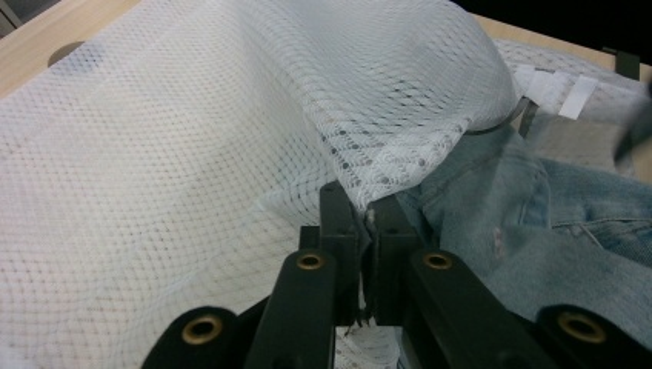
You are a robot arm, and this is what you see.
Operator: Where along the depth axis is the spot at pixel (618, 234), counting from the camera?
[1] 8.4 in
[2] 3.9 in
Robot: 1
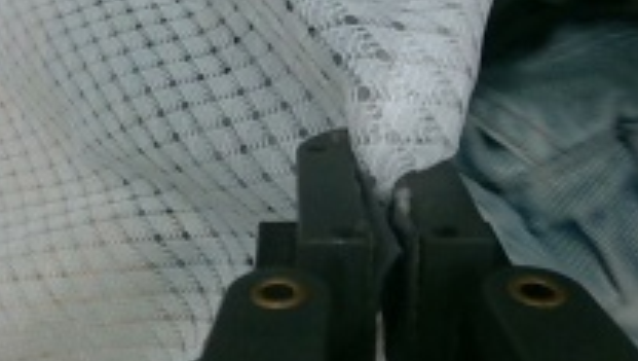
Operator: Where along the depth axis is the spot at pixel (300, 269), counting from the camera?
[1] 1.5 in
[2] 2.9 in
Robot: 2
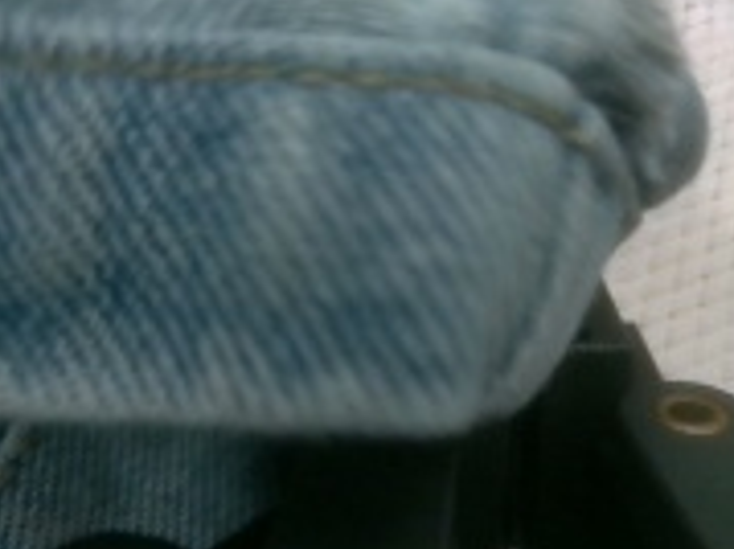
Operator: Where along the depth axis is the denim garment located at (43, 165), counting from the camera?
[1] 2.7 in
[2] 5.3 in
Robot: 1
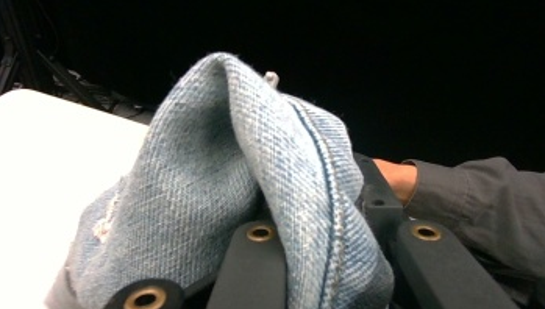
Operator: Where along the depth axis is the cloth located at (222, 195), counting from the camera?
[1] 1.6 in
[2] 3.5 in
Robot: 2
